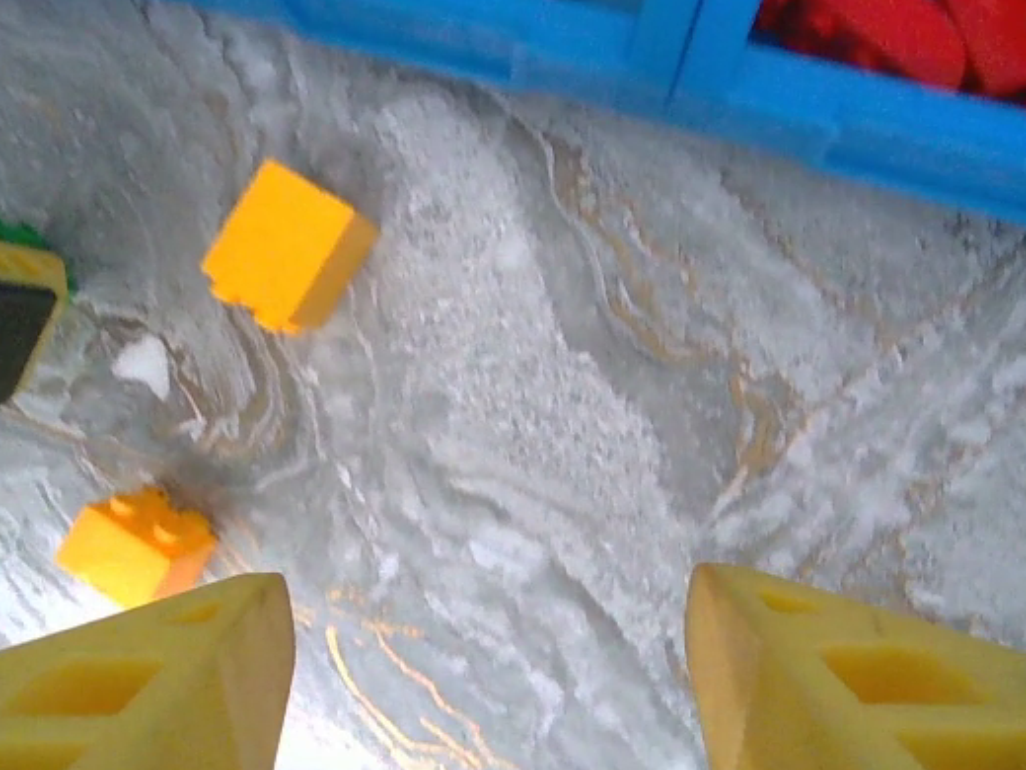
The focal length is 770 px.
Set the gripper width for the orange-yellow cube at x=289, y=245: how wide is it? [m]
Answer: In reality, the orange-yellow cube at x=289, y=245 is 0.041m wide.
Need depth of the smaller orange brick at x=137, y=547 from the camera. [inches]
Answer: The smaller orange brick at x=137, y=547 sits 8.6in from the camera.
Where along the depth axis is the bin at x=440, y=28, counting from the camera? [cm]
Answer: The camera is separated from the bin at x=440, y=28 by 20.4cm.
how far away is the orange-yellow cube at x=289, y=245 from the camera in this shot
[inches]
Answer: In this image, the depth of the orange-yellow cube at x=289, y=245 is roughly 8.7in.
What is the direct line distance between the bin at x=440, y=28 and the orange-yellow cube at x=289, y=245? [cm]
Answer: The distance of the bin at x=440, y=28 from the orange-yellow cube at x=289, y=245 is about 7.4cm.
